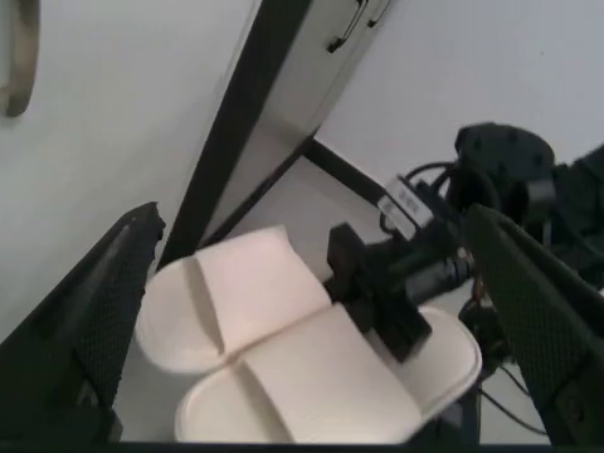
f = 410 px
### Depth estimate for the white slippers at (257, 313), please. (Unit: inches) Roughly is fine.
12 in

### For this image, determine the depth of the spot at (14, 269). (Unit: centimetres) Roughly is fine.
30 cm

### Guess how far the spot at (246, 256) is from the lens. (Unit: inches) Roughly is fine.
13 in

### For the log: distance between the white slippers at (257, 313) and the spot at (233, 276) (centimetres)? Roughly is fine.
3 cm

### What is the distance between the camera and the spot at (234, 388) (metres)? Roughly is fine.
0.27 m

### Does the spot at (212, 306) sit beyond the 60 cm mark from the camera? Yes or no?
no

